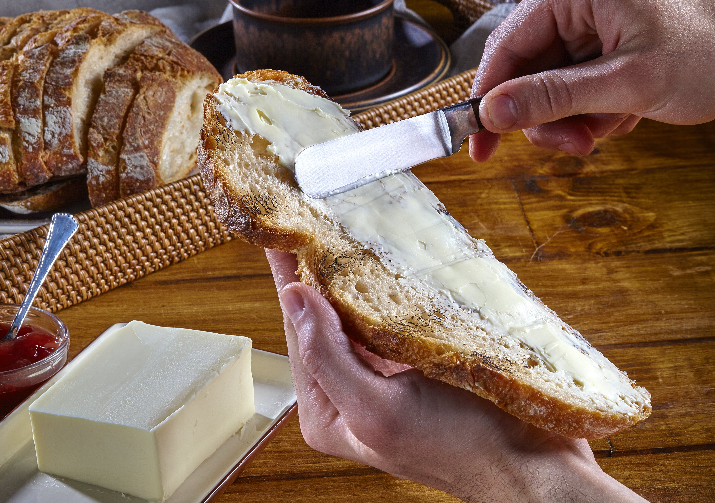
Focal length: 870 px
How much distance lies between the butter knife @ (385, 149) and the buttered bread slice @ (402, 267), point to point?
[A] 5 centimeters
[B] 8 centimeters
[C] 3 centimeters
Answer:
[A] 5 centimeters
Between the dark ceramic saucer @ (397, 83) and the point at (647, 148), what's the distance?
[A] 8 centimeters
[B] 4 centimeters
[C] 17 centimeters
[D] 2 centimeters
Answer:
[C] 17 centimeters
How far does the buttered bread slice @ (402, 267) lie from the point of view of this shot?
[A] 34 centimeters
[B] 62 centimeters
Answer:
[A] 34 centimeters
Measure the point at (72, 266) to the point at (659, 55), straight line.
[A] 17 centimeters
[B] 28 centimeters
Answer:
[B] 28 centimeters
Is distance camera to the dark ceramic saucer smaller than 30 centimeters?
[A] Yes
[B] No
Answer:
[B] No
